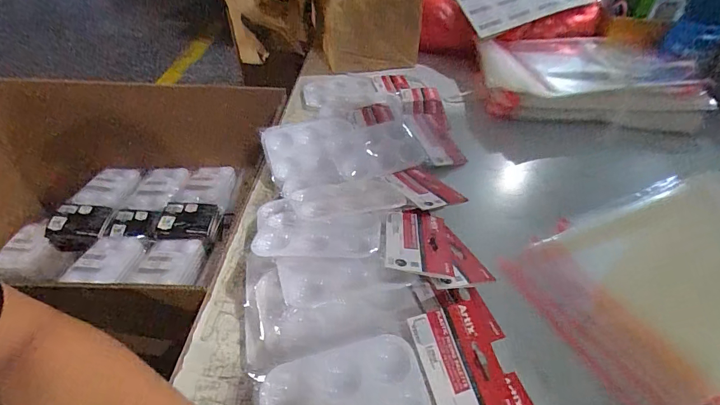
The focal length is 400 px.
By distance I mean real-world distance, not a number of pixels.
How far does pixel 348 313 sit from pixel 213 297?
0.156 metres

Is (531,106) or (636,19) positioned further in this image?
(636,19)

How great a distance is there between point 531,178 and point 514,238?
94 millimetres

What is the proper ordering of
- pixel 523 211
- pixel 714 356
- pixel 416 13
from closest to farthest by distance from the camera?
pixel 714 356, pixel 523 211, pixel 416 13

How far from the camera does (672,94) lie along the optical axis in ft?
1.996

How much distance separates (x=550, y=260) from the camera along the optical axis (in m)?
0.448

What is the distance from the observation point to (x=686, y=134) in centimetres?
61.7

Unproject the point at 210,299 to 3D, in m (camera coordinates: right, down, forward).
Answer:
(-0.155, 0.100, 0.413)

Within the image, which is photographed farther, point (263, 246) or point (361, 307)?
point (263, 246)

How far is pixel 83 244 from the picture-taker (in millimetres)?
729

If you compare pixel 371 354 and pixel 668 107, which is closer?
pixel 371 354

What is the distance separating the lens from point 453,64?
801 mm

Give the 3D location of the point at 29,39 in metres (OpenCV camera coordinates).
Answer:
(-0.587, -0.289, 0.711)

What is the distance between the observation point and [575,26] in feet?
2.356

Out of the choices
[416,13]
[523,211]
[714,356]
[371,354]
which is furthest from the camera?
[416,13]

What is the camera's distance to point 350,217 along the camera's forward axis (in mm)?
420

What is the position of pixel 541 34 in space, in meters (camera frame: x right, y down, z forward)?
(0.320, -0.296, 0.703)

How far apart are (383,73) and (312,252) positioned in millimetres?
507

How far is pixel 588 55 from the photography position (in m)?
0.717

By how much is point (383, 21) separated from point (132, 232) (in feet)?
1.978

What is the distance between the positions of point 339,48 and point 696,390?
0.833 meters

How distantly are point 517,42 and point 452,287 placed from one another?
0.520 metres

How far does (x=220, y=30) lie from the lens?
3.236 ft
